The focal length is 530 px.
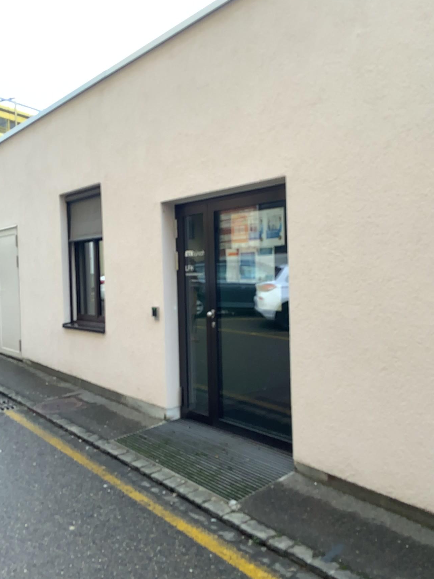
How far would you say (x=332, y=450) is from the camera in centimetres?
364

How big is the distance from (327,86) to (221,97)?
1.13 meters

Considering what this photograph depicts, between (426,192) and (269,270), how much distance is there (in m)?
1.58

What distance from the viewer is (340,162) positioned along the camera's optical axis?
3.48m

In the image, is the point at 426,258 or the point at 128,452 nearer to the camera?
the point at 426,258

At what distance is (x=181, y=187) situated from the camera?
16.0 ft

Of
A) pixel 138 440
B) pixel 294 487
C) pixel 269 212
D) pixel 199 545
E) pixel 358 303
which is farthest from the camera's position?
pixel 138 440

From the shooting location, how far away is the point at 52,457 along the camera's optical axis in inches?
176

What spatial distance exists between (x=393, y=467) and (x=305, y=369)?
881 millimetres

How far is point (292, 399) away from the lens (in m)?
3.93

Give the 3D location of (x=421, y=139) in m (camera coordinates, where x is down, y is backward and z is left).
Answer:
(-0.86, -3.02, -1.18)

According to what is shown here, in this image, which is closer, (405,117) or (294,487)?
(405,117)

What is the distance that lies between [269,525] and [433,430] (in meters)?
1.15

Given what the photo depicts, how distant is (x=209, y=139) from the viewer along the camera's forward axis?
4.53 metres

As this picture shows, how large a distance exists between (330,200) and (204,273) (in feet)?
5.62

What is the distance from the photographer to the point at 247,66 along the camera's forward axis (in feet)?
13.5

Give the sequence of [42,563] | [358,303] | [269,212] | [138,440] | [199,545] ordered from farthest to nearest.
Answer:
[138,440] → [269,212] → [358,303] → [199,545] → [42,563]

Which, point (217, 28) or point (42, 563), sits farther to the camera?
point (217, 28)

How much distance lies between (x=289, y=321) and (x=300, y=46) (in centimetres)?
196

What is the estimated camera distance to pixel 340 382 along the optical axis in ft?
11.7

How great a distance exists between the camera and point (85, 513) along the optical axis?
3.51 meters

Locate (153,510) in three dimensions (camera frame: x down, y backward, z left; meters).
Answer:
(1.46, -3.53, 0.42)

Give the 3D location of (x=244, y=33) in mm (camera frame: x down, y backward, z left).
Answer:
(-2009, -4123, -217)
